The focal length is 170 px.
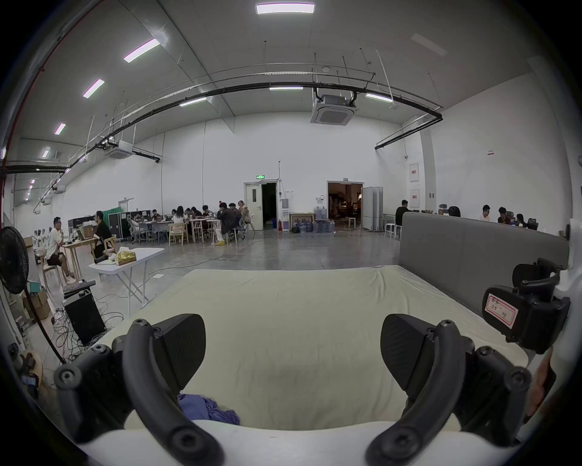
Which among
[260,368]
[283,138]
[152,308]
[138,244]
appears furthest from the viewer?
[283,138]

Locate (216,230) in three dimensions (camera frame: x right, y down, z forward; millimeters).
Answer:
(-2205, -88, 4768)

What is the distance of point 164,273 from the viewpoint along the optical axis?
2548mm

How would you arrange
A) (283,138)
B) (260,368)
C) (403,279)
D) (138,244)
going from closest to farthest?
1. (260,368)
2. (403,279)
3. (138,244)
4. (283,138)

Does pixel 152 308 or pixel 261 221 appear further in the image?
pixel 261 221

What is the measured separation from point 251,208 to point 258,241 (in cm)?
226.3

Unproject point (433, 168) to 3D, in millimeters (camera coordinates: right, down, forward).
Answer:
(6040, -2767, 5387)

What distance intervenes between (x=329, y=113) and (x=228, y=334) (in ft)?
14.31

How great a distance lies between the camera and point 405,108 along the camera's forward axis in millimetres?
4382

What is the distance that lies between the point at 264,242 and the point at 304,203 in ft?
8.72

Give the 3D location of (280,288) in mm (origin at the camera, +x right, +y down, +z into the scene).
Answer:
(-74, 375, 1145)

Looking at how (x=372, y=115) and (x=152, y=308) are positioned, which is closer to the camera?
(x=152, y=308)

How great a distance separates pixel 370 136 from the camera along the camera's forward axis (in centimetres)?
629.1

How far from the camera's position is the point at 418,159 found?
5.79m

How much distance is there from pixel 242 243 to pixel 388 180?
6542 millimetres

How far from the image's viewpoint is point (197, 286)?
3.666ft

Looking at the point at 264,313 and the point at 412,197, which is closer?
the point at 264,313

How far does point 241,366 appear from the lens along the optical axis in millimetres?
490

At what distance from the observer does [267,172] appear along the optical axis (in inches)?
257.70

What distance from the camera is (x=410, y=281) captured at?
1062 millimetres

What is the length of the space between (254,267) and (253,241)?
2.22m

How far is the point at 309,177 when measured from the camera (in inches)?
261.52

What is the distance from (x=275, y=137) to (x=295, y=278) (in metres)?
6.56
